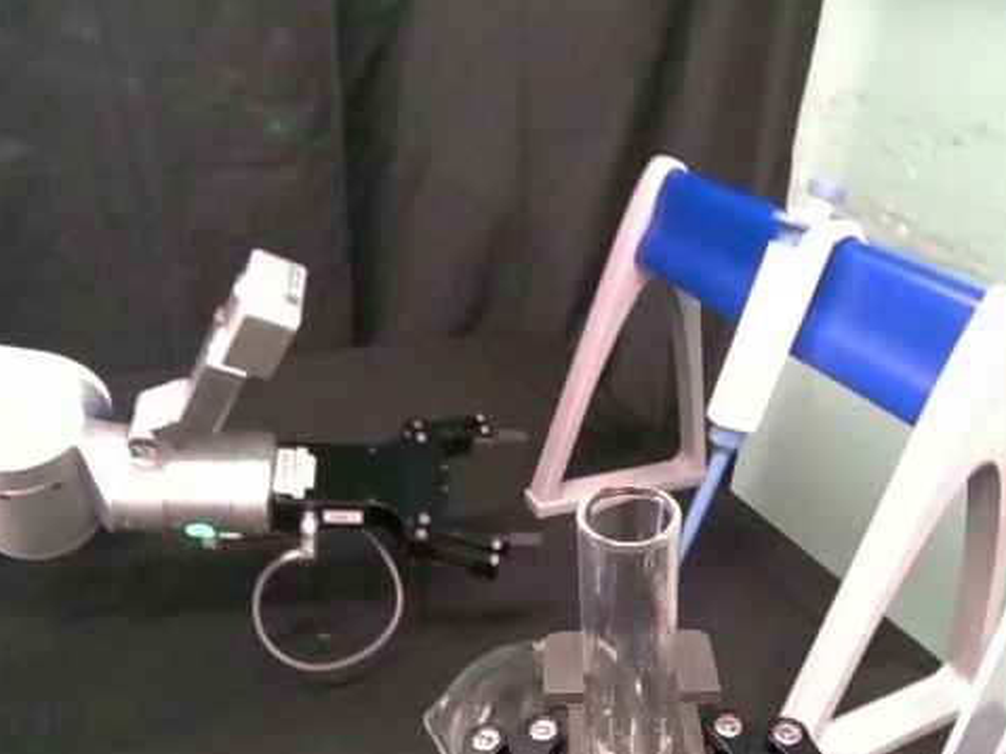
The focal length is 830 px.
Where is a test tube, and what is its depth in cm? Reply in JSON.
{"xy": [630, 525], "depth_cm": 14.0}
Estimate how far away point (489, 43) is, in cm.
80.3
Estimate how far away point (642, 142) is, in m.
0.906
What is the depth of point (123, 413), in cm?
73.0
